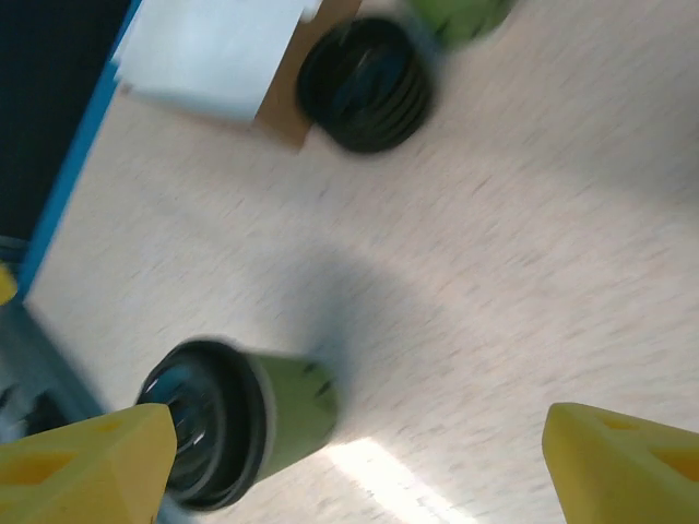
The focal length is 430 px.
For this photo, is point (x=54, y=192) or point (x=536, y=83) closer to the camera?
point (x=536, y=83)

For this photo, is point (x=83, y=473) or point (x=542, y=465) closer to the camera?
point (x=83, y=473)

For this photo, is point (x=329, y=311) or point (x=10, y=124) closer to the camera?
point (x=329, y=311)

